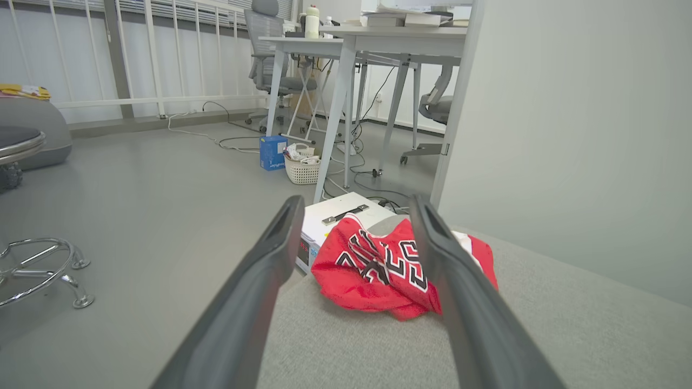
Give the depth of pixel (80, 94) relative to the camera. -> 184.1 cm.
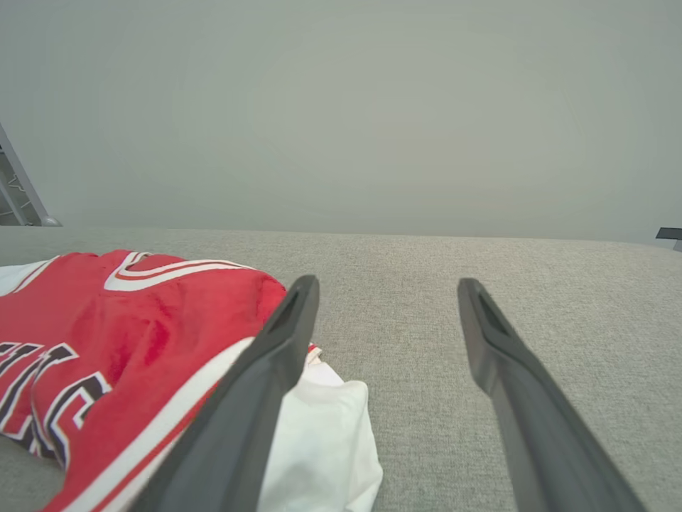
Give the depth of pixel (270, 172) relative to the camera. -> 58.3 cm.
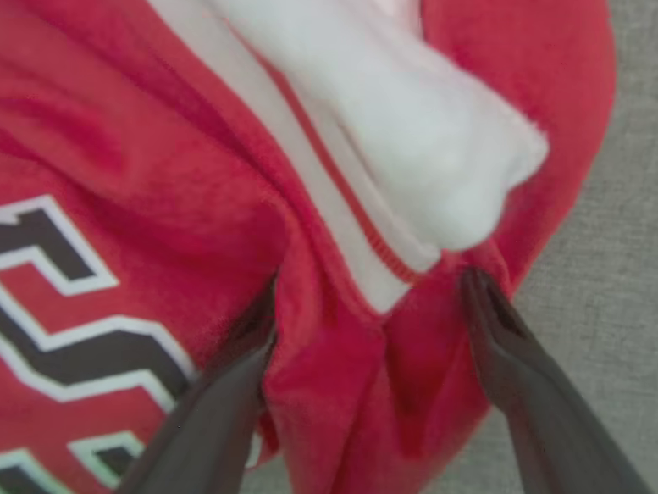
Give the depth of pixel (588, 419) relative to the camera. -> 6.0 cm.
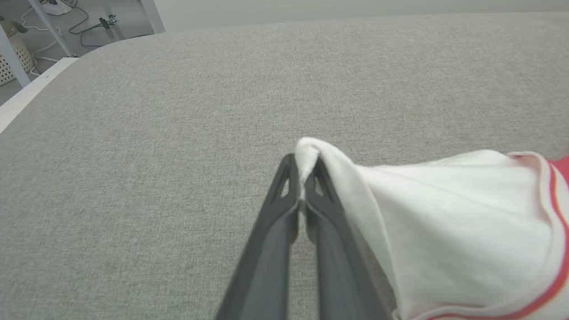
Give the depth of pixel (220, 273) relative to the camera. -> 16.2 cm.
